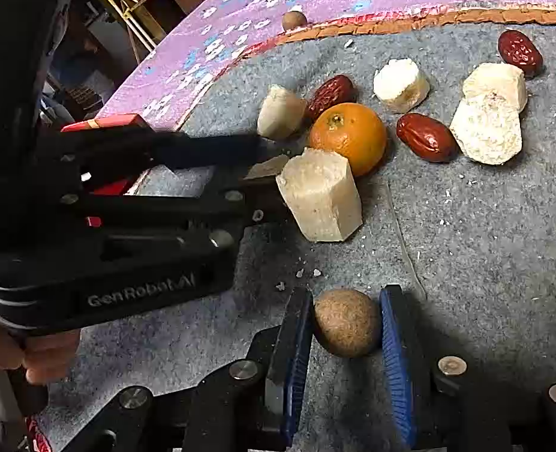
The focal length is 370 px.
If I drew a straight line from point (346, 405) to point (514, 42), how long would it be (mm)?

Approximately 168 millimeters.

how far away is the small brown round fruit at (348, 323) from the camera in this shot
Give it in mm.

Approximately 106 millimeters.

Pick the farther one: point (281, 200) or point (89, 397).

Point (89, 397).

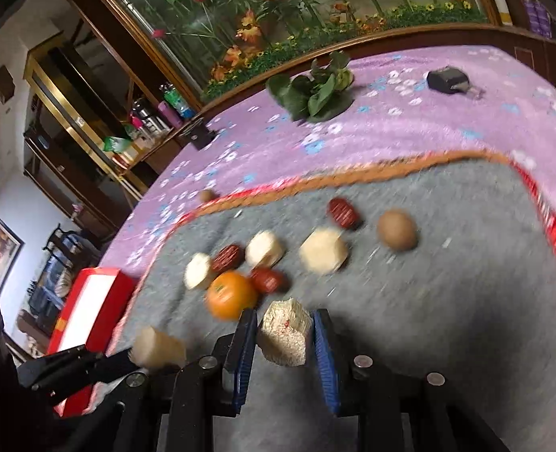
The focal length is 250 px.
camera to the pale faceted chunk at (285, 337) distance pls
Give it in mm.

Approximately 101 millimeters.

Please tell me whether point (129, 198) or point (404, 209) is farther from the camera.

Point (129, 198).

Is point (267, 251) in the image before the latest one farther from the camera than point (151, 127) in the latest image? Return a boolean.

False

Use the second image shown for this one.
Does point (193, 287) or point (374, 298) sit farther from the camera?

Point (193, 287).

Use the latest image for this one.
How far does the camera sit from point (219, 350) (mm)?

Approximately 86 millimeters.

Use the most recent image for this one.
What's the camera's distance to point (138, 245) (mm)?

Approximately 385 millimeters.

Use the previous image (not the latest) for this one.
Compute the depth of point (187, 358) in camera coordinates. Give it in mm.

Approximately 161 millimeters.

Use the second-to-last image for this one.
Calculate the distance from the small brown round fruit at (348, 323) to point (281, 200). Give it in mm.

Approximately 60 millimeters.

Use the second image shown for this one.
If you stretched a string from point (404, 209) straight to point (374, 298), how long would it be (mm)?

Approximately 66 millimeters.

